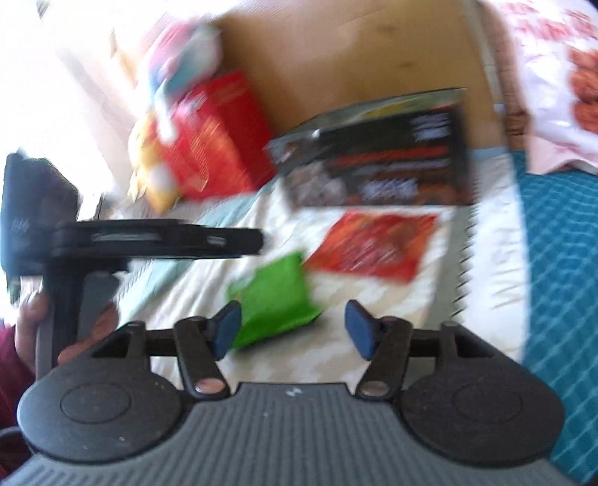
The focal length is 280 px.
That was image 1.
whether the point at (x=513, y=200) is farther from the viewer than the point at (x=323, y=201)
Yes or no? no
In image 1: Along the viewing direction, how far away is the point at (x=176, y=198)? The depth is 21.7 inches.
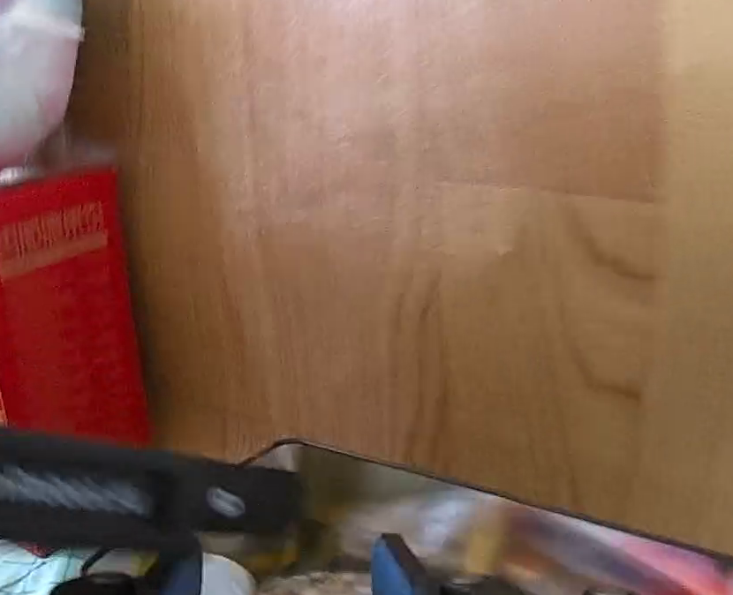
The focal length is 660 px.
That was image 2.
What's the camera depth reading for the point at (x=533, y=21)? Maybe 8.3 inches.
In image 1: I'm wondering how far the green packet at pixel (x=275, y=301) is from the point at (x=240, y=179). My estimate is 11.5 inches.
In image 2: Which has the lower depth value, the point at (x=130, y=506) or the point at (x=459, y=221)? Pretty sure it's the point at (x=130, y=506).
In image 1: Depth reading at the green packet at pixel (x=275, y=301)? The camera is 6.8 inches from the green packet at pixel (x=275, y=301).
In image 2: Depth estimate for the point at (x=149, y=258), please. 13.2 inches.
